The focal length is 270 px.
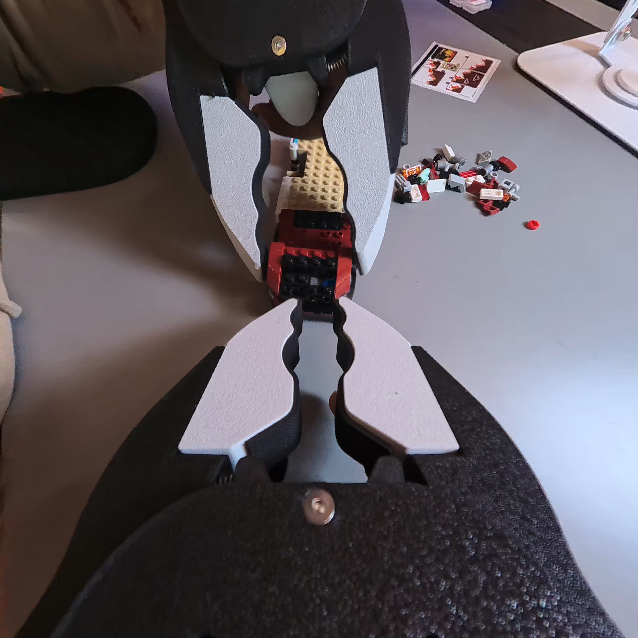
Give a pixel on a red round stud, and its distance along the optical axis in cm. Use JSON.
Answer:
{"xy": [533, 225], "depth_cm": 21.0}

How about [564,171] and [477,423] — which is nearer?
[477,423]

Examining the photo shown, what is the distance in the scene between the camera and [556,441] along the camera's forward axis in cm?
14.8

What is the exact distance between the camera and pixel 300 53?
10.8 cm

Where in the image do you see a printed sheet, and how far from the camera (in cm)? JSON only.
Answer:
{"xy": [455, 70], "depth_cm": 30.4}

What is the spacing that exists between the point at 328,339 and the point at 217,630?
0.141 meters

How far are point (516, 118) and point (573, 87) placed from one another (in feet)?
0.274

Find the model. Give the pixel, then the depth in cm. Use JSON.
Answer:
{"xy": [310, 235], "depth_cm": 17.6}

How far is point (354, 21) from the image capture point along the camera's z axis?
0.102 metres

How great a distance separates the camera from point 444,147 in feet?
0.799

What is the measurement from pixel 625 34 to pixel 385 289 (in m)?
0.411

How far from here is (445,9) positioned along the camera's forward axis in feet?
1.207

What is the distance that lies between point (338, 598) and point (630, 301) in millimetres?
261

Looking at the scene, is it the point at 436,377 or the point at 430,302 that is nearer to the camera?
the point at 436,377

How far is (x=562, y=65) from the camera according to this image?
0.983 ft

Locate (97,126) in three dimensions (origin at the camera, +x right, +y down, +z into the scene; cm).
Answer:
(-19.5, -17.0, 23.6)

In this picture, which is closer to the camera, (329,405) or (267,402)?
(267,402)

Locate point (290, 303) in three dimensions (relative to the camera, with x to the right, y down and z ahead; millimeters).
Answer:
(-13, -7, 120)

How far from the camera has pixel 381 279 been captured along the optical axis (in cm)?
19.2

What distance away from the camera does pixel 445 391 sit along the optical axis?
0.078 metres
